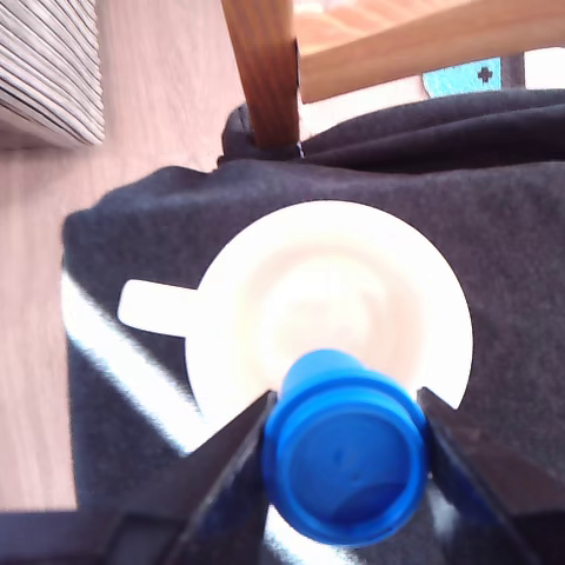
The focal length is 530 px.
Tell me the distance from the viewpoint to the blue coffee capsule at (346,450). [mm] 97 millimeters
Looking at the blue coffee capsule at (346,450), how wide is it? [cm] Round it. 3 centimeters
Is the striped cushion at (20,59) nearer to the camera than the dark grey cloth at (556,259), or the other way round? The dark grey cloth
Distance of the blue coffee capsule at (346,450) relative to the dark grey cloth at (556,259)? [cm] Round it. 17 centimeters
